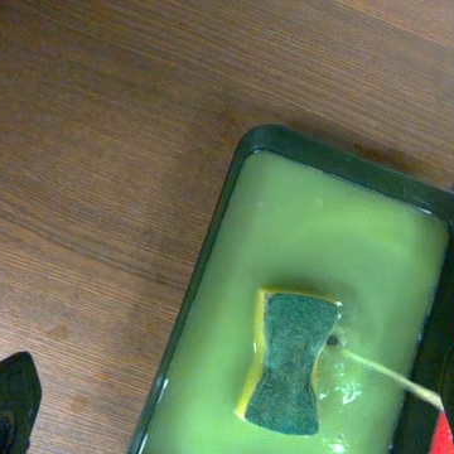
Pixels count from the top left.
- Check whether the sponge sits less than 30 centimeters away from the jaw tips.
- yes
